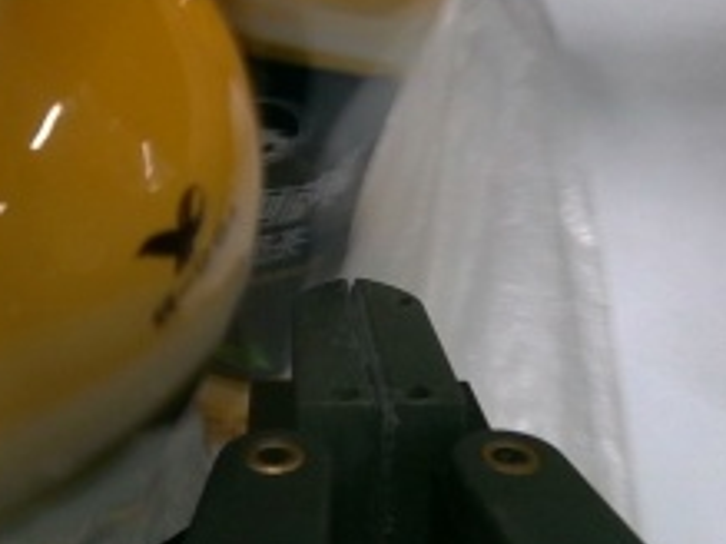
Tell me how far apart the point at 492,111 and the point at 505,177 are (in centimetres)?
3.1

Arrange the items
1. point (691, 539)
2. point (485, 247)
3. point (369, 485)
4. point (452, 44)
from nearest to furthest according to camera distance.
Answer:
point (369, 485) → point (691, 539) → point (485, 247) → point (452, 44)

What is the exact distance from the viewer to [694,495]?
0.181m

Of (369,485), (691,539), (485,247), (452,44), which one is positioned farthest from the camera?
(452,44)

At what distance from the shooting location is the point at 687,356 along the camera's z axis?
0.678ft

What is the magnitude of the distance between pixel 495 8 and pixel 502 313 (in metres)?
0.144

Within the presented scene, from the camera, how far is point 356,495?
0.262ft

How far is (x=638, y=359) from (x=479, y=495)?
149mm

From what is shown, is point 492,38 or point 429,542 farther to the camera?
point 492,38

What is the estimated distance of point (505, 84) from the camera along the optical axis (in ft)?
0.863

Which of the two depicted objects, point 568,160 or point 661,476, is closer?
point 661,476

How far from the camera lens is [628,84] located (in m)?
0.277

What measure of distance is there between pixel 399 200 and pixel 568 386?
0.238 feet

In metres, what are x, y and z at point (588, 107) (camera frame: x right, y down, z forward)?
(0.078, -0.057, 0.264)

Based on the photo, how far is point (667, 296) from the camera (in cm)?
21.8

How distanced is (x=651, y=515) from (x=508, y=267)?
0.075m

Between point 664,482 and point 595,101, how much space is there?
0.141 metres

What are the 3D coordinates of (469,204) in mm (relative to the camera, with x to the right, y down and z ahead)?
(32, -21, 226)

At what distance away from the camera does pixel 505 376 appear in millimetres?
191

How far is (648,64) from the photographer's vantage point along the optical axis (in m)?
0.287

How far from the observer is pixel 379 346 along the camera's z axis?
93mm

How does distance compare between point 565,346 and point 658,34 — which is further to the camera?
point 658,34

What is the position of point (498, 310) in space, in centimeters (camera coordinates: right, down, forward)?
(3.7, 1.1, 20.4)
